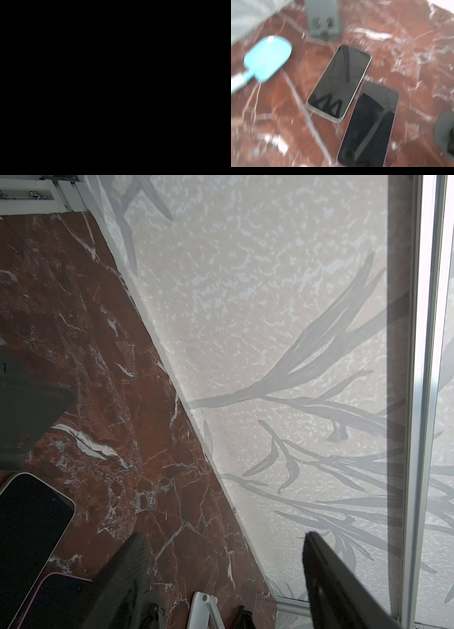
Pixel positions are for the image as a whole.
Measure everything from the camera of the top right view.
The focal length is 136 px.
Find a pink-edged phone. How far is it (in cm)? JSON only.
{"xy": [368, 130], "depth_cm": 22.8}
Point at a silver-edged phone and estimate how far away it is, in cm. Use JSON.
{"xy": [340, 84], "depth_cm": 25.4}
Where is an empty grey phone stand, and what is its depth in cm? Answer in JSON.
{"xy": [322, 11], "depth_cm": 25.5}
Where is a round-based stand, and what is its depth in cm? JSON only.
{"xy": [444, 130], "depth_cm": 23.5}
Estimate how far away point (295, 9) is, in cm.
33.2
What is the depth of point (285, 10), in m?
0.331
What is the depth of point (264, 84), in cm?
25.6
